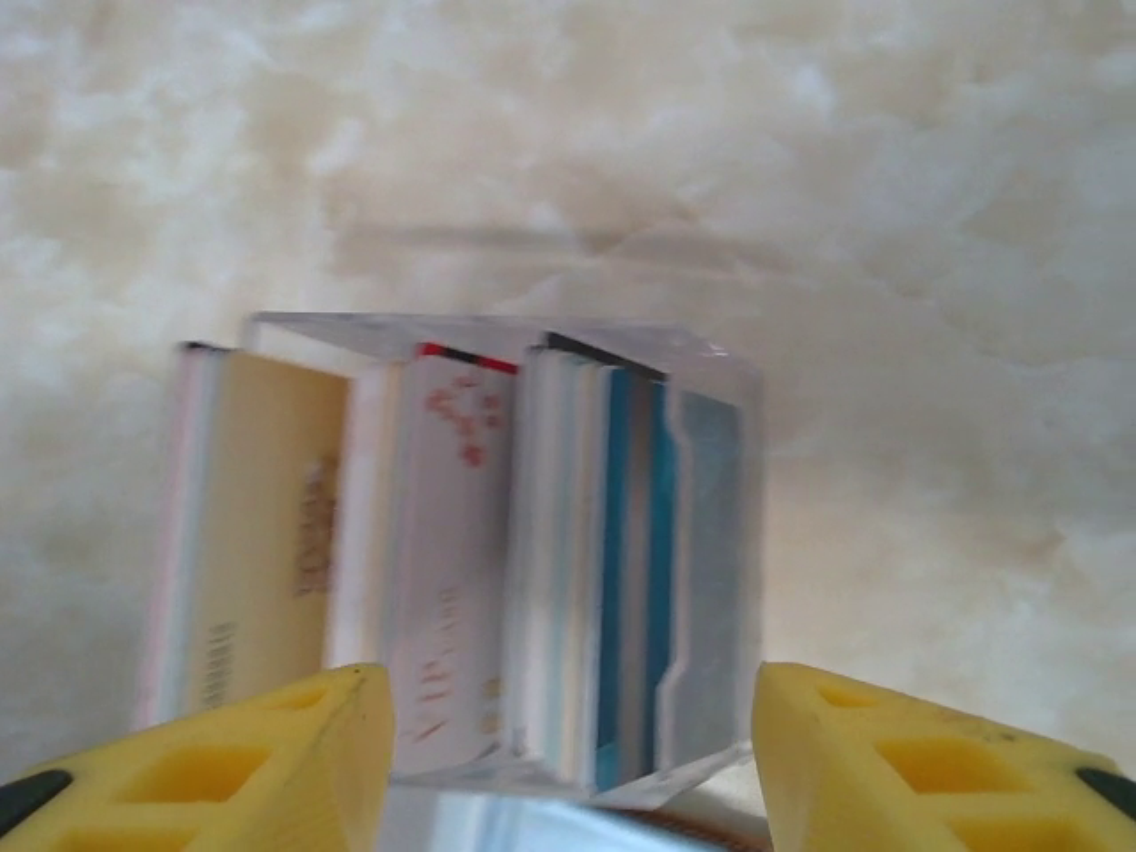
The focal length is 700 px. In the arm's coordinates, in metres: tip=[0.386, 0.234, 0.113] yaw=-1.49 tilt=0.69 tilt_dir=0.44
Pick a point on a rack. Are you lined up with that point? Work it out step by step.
Rack: pixel (471, 551)
Going straight down, the gripper lands at: (644, 652)
Offset right in the image ≈ -0.036 m
Offset up in the image ≈ 0.021 m
Image right, in the arm's axes = (cos(yaw), sin(yaw)) = (cos(-1.49), sin(-1.49)) = (0.081, -0.997)
Image up, in the arm's axes = (-sin(yaw), cos(yaw)) = (0.997, 0.081)
Move = offset right × image right + offset up × image up = -0.036 × (0.081, -0.997) + 0.021 × (0.997, 0.081) = (0.018, 0.038) m
Target = tip + move = (0.386, 0.234) + (0.018, 0.038) = (0.404, 0.272) m
Length of the move = √(0.018² + 0.038²) = 0.042 m
Lined up (within 0.02 m)? 0.042 ≥ 0.02, so no
